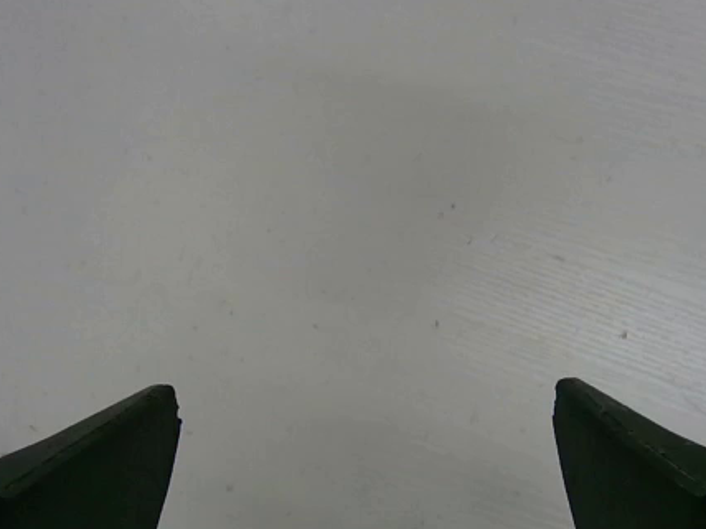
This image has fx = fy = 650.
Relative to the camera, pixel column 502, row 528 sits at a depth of 0.288 meters.
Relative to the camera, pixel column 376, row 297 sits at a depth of 0.321 meters.
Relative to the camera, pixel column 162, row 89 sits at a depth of 0.371 meters.
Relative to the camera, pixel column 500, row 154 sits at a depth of 0.322 meters.
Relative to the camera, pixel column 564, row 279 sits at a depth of 0.303 meters.
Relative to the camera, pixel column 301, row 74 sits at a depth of 0.354 meters.
